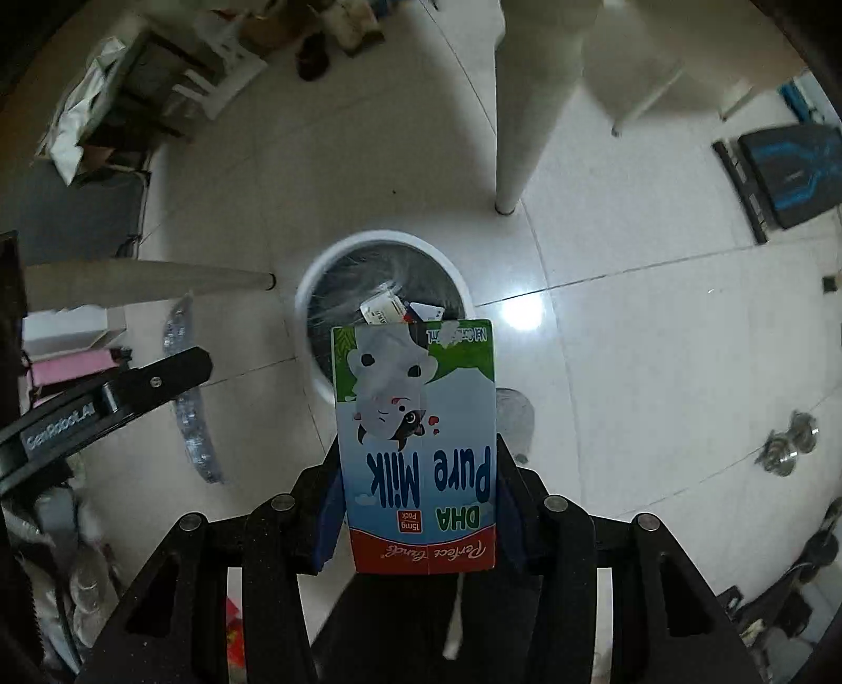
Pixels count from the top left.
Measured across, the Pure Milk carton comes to 1.9 inches.
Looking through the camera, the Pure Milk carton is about 3.7 inches away.
